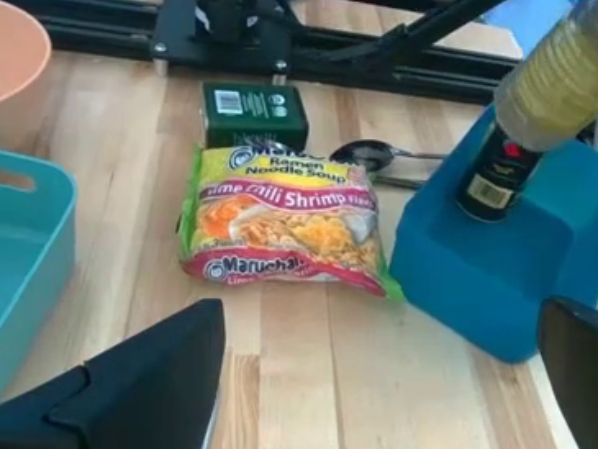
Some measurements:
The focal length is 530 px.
[request] Where should a text box go to avoid covering the dark teal square container at x=511, y=249, right or left?
[reply] Left.
[request] If you faced the camera, which of your ears, left or right, would be nearer to the dark teal square container at x=511, y=249?
[reply] Left.
